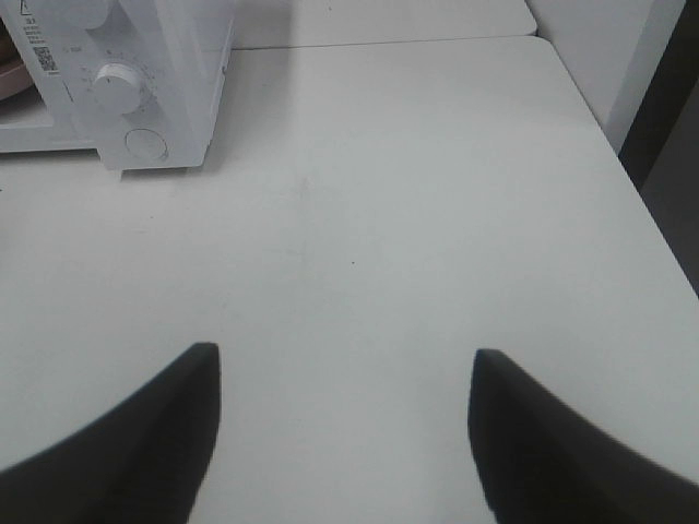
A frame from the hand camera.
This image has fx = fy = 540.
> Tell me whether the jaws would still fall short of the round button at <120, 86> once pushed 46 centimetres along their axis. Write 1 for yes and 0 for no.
0
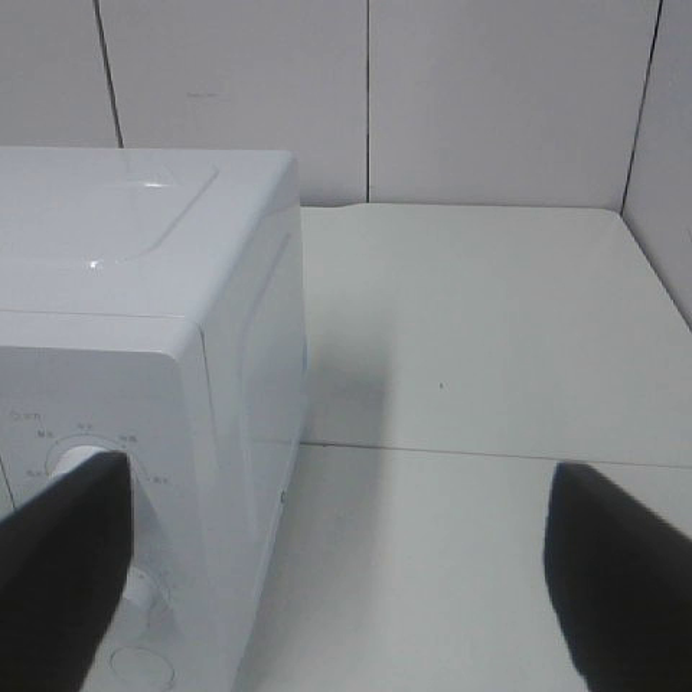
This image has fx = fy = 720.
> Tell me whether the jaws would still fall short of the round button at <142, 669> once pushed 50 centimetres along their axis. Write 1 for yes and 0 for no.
0
